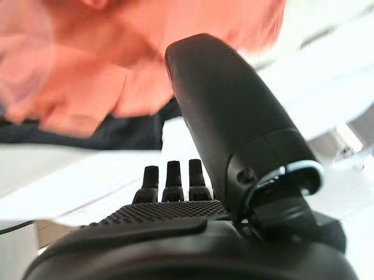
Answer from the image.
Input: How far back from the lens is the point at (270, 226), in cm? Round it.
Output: Estimated at 5cm.
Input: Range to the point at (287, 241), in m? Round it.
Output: Around 0.05m.
